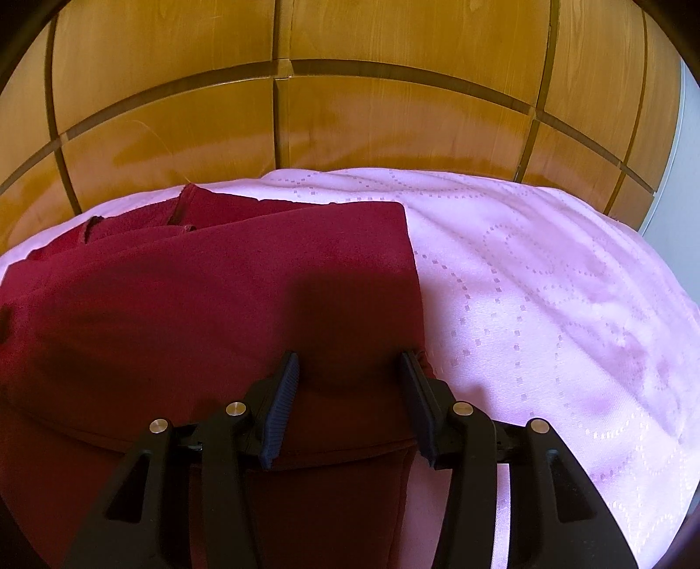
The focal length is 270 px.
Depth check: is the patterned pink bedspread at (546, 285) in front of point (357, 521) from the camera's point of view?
no
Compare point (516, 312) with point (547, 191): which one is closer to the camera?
Point (516, 312) is closer to the camera.
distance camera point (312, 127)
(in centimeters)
Roughly 28.4 cm from the viewpoint.
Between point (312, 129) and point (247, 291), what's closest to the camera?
Point (247, 291) is in front.
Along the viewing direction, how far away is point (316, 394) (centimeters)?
Close to 11.7 cm.
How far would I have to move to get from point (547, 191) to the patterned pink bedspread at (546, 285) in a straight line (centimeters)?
Roughly 31.9 cm.
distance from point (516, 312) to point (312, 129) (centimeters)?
29.5 cm
